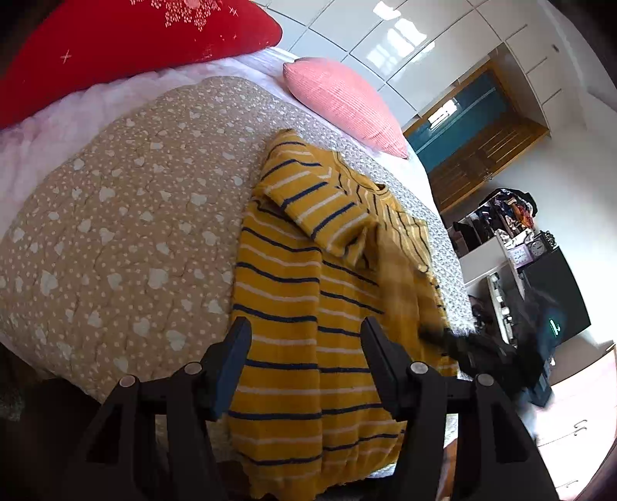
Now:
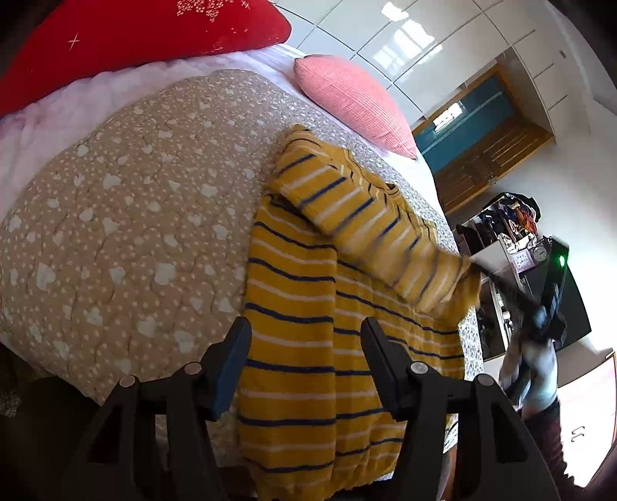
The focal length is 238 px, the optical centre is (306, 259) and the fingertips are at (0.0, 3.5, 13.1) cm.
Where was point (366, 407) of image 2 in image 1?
[353, 403]
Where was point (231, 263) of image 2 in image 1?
[220, 267]
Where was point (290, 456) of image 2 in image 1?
[277, 449]
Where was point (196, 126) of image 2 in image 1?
[186, 136]
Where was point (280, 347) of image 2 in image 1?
[266, 344]
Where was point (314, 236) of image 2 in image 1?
[299, 239]
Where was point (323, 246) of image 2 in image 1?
[308, 248]
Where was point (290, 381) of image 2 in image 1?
[275, 377]
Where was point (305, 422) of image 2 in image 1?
[290, 416]
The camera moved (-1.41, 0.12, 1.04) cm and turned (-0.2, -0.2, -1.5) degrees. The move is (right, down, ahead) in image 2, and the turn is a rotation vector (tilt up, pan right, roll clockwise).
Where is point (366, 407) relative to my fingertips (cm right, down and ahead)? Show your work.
Same point in image 1: (353, 403)
Lens distortion: too large to triangulate
Estimated depth ≈ 18.8 cm
Right of the camera ≈ 5.7 cm
Down from the camera ≈ 14.0 cm
Offset = (right, down, depth) − fingertips = (5.7, 14.0, 18.8) − (0.0, 3.5, 13.1) = (5.7, 10.5, 5.7) cm
If I closed now, would that point be between the fingertips? no
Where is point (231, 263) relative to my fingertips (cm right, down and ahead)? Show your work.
Same point in image 1: (220, 267)
Lens distortion: too large to triangulate
Estimated depth ≈ 19.3 cm
Right of the camera ≈ -6.3 cm
Down from the camera ≈ 0.4 cm
Offset = (right, down, depth) − fingertips = (-6.3, 0.4, 19.3) − (0.0, 3.5, 13.1) = (-6.3, -3.1, 6.2) cm
If I closed now, would that point be between the fingertips? no
